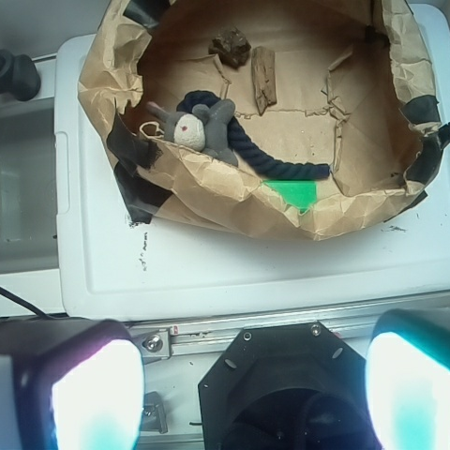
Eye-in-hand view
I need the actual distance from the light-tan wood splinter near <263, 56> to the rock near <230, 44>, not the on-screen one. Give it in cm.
3.5 centimetres
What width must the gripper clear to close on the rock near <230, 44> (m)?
0.036 metres
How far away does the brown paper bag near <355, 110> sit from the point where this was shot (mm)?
298 millimetres
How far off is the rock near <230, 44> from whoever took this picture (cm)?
28.7 centimetres
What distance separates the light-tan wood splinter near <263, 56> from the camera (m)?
0.298 metres
